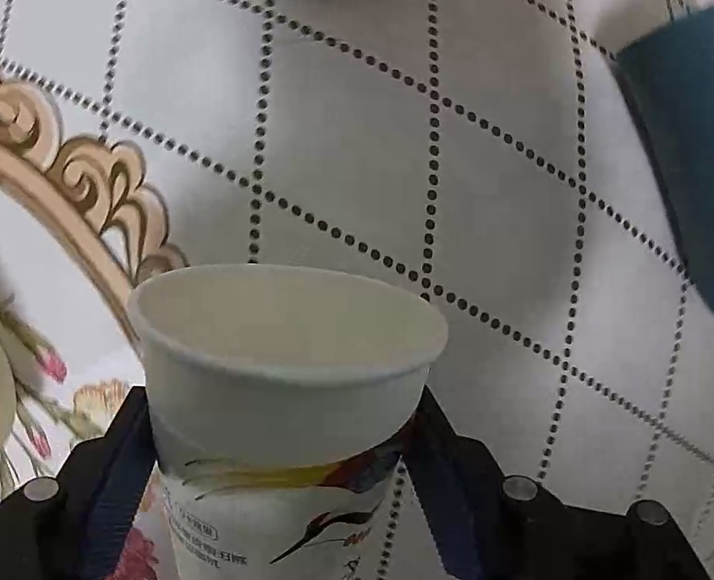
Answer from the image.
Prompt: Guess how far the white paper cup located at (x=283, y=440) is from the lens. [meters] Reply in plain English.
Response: The distance between the lens and the white paper cup located at (x=283, y=440) is 0.08 m.

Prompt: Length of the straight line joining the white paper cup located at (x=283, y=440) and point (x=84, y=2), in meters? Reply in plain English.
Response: A string stretched from the white paper cup located at (x=283, y=440) to point (x=84, y=2) would measure 0.18 m.

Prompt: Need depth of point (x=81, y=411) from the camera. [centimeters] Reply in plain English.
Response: From the viewpoint of this photo, point (x=81, y=411) is 16 cm away.

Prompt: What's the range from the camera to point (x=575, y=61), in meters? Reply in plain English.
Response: The camera sees point (x=575, y=61) at a depth of 0.16 m.

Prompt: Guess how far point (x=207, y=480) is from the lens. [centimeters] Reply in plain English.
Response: Seen from the camera, point (x=207, y=480) lies at a depth of 9 cm.

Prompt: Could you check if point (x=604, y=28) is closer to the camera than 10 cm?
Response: No

